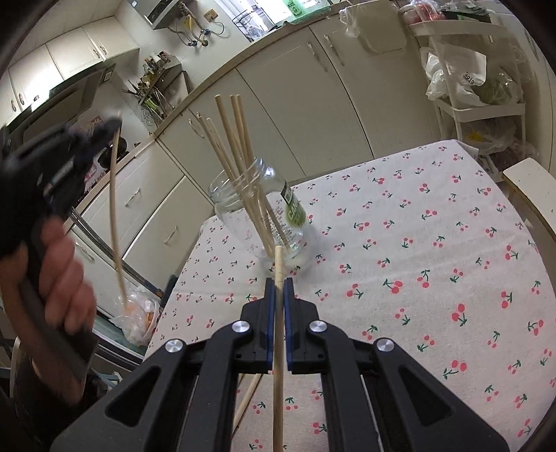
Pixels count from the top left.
distance camera to the spot at (331, 293) (millimeters) = 196
z offset the spot at (210, 175) from the spot at (162, 263) (millimeters) = 179
the spot at (192, 148) distance to camera (millimeters) = 1158
the spot at (450, 131) depth (from camera) (millimeters) = 560
